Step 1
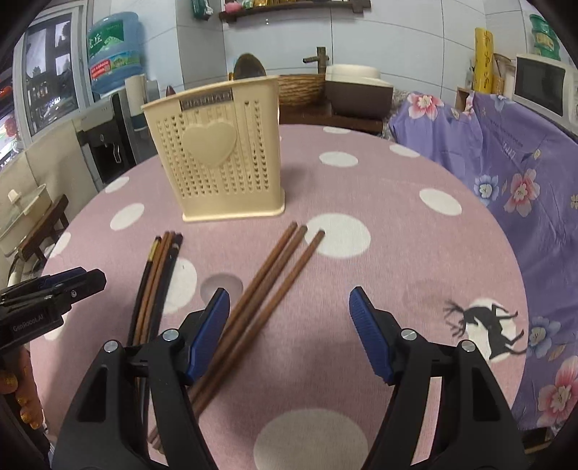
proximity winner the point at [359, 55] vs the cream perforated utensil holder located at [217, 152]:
The cream perforated utensil holder located at [217, 152].
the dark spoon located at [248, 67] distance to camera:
7.6 in.
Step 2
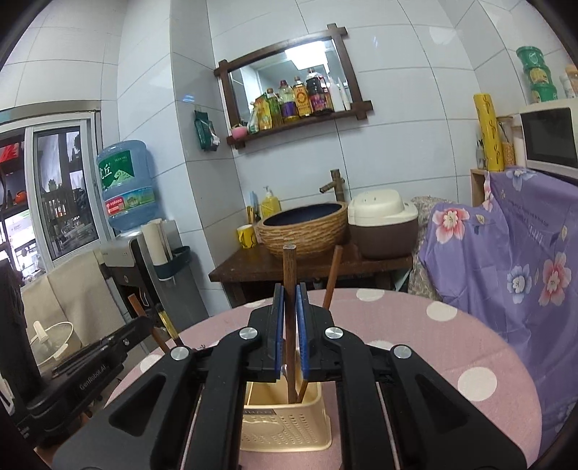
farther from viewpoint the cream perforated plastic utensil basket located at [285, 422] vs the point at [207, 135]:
The point at [207, 135].
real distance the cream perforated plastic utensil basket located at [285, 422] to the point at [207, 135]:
40.9 in.
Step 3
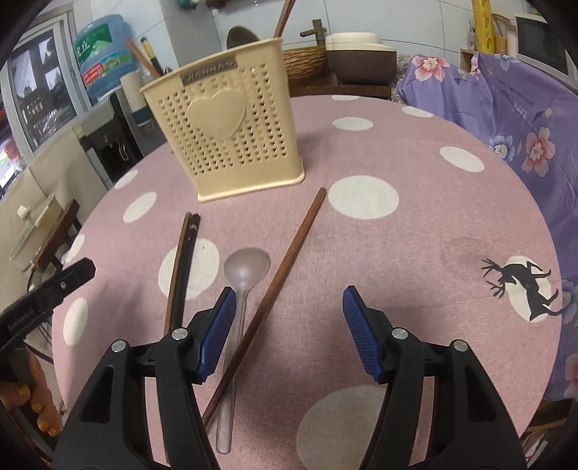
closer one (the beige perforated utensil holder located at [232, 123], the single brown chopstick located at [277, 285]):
The single brown chopstick.
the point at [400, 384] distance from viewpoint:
1.9 in.
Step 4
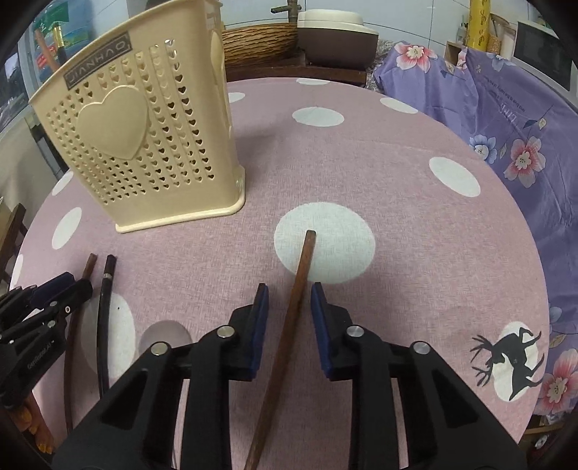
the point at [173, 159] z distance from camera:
4.9 in.
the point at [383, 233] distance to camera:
6.1 in.
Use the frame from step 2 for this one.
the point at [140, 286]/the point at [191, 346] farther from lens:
The point at [140, 286].
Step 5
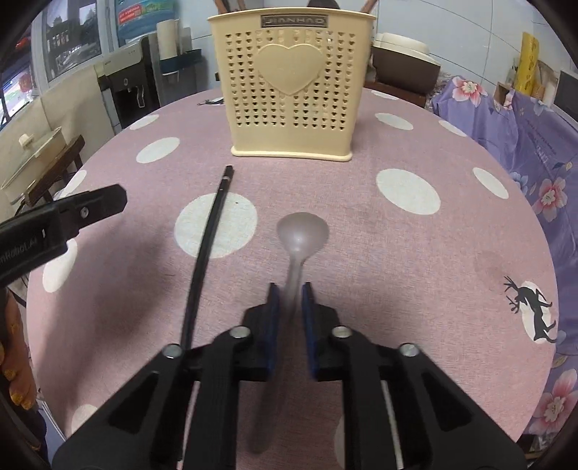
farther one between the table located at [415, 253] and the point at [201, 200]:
The point at [201, 200].
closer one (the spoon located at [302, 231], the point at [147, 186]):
The spoon located at [302, 231].
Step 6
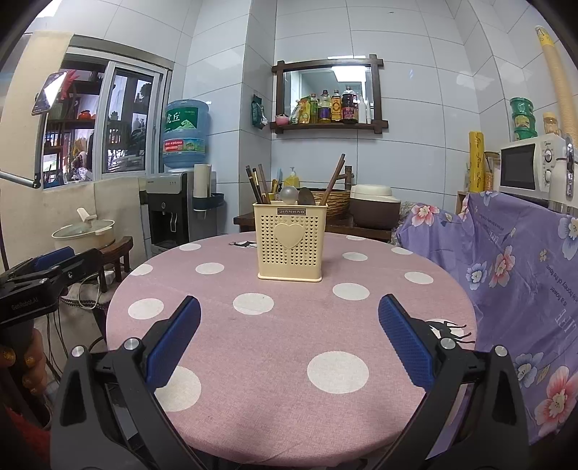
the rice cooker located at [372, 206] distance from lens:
34.4 in.
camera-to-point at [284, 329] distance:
11.6 in.
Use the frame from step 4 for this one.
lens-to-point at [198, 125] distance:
4.3 in.
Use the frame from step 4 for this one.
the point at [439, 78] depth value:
15.8 in.
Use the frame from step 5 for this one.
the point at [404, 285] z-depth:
5.2 in.
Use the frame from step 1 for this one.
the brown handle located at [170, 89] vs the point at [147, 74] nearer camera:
The brown handle located at [170, 89].
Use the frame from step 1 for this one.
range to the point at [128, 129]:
25.6 in.
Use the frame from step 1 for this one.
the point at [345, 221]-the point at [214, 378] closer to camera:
The point at [214, 378].
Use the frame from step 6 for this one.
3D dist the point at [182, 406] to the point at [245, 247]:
20.9 in.
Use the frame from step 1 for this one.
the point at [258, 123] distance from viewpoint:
7.4 in.
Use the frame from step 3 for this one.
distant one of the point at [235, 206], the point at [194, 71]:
The point at [235, 206].
